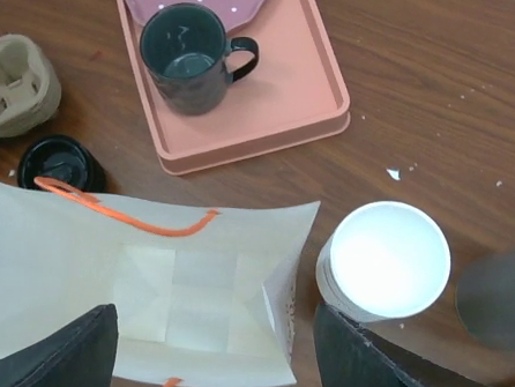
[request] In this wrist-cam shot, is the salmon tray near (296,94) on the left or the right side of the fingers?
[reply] right
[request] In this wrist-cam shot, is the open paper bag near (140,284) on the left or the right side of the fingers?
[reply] left
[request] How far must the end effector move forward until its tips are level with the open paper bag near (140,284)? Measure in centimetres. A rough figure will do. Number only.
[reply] 23
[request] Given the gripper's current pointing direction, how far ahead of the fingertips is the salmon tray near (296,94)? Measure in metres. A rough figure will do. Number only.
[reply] 0.41
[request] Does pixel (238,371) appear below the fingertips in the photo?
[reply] yes
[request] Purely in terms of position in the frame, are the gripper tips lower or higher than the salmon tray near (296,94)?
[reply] lower
